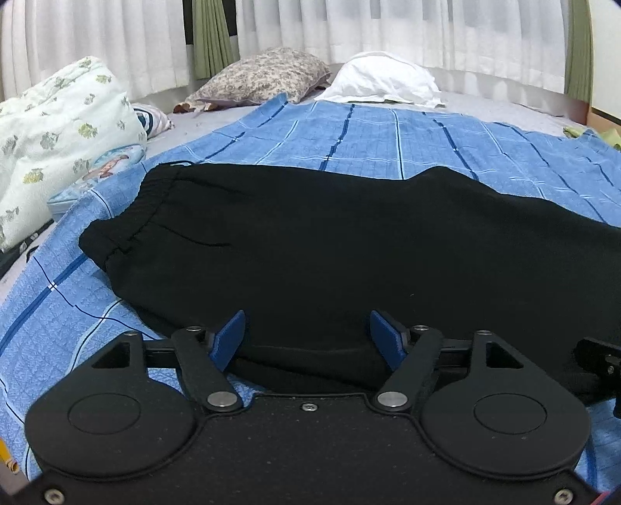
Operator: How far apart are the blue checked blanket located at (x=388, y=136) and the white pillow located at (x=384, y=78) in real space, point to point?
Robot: About 57.6 cm
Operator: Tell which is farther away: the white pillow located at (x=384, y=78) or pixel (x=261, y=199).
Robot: The white pillow located at (x=384, y=78)
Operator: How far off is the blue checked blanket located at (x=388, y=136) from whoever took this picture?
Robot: About 47.4 cm
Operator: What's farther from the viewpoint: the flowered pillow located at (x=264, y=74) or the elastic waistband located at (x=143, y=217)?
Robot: The flowered pillow
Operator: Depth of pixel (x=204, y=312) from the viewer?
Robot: About 16.2 cm
